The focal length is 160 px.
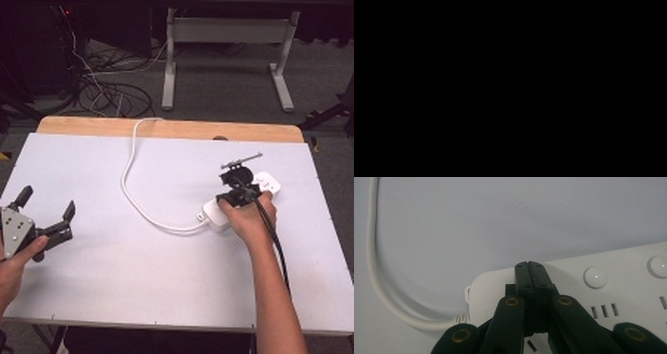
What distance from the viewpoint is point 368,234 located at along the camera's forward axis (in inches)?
6.85

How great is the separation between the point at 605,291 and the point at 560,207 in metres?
0.096

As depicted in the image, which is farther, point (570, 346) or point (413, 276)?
point (413, 276)

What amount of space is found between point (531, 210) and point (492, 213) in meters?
0.041

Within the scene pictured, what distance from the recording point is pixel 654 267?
106mm

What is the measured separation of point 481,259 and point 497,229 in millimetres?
34

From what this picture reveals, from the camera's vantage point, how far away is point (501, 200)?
173 mm

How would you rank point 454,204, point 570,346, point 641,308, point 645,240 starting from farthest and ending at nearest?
point 454,204
point 645,240
point 641,308
point 570,346

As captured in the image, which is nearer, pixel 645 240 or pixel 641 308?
pixel 641 308

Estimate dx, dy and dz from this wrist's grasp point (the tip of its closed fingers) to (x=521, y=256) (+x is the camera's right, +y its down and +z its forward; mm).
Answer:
(2, -15, 41)

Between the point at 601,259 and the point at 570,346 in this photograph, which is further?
the point at 601,259

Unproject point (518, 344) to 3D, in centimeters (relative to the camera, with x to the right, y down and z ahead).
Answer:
(0.2, 2.4, 4.9)

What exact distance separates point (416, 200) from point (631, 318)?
0.232 metres

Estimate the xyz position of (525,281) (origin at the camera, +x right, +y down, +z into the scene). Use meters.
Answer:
(0.008, 0.008, 0.081)

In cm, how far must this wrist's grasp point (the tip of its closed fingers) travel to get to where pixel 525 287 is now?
3.7

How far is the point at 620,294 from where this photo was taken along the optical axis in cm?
10.6

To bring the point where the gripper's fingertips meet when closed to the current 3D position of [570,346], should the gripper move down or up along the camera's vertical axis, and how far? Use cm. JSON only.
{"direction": "down", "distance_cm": 2.1}

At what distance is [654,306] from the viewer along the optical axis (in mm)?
102

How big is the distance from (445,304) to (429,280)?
0.030 metres

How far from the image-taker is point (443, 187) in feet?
0.612

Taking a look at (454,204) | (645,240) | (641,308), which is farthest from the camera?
(454,204)

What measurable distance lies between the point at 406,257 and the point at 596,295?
178mm

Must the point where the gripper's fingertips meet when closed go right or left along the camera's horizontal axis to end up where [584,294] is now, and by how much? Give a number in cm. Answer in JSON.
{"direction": "right", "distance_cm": 4.2}

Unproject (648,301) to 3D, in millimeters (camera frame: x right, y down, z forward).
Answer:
(89, 23, 103)

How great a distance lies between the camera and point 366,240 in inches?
6.74

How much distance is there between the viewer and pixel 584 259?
115 millimetres

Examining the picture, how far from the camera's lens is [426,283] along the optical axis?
0.509 feet
